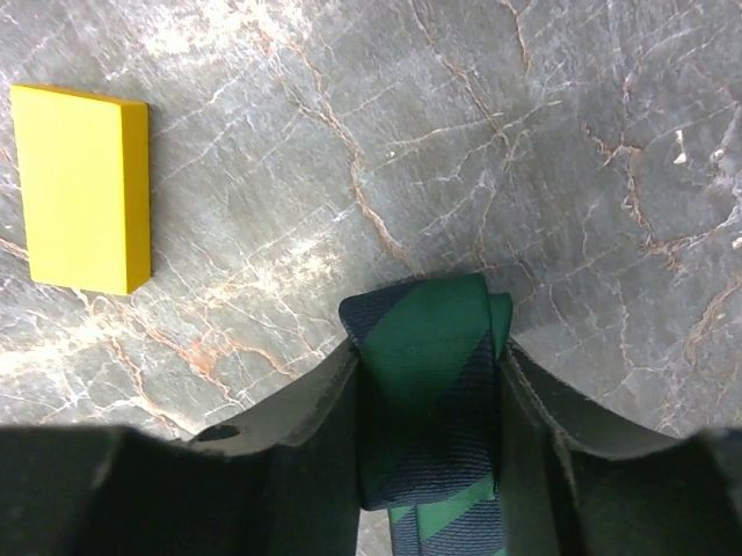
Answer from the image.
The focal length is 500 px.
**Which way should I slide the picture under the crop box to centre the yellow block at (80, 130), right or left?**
right

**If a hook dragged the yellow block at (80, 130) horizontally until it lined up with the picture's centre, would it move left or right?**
right

